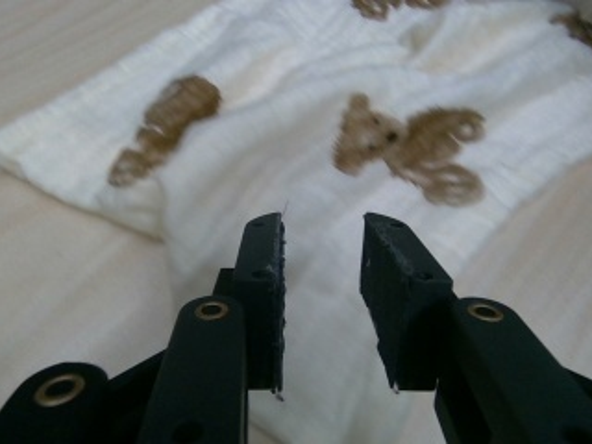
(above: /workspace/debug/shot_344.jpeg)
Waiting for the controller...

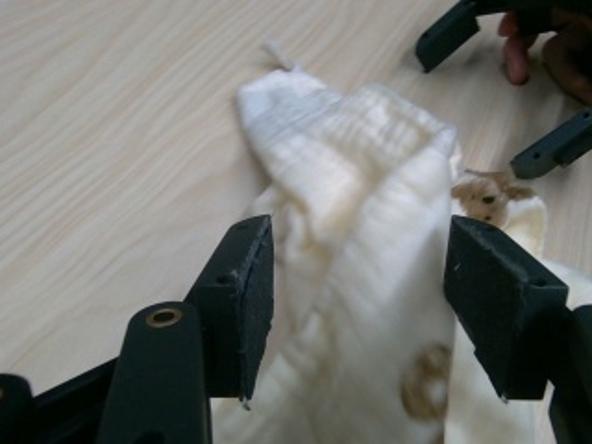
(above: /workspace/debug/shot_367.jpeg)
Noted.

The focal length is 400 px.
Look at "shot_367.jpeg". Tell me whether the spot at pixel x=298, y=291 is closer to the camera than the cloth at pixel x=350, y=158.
Yes
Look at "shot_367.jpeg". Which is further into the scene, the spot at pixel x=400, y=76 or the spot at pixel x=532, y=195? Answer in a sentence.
The spot at pixel x=400, y=76 lies farther out.
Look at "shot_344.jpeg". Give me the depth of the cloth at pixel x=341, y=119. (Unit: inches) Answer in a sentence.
The camera is 7.9 inches from the cloth at pixel x=341, y=119.
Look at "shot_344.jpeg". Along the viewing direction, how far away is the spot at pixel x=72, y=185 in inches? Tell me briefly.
Looks like 6.8 inches.
